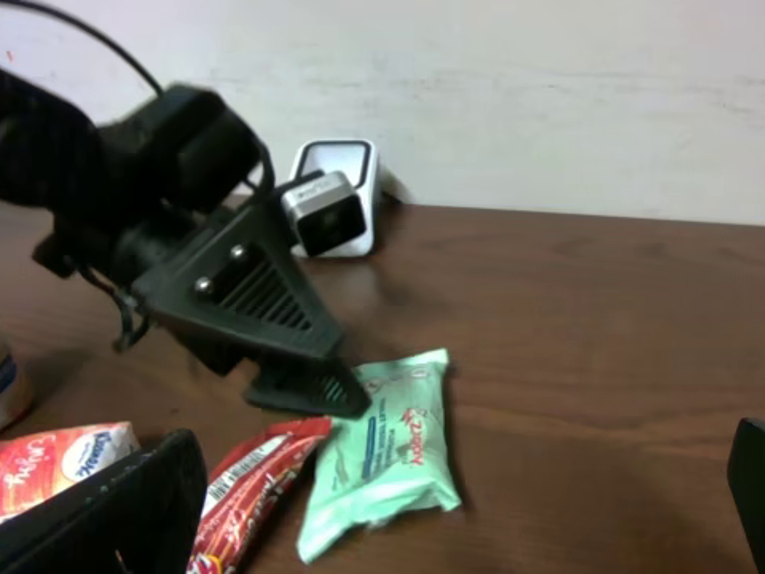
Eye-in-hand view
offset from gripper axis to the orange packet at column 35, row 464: 8.9 in to the left / 5.0 in down.
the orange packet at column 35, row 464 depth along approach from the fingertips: 5.3 in.
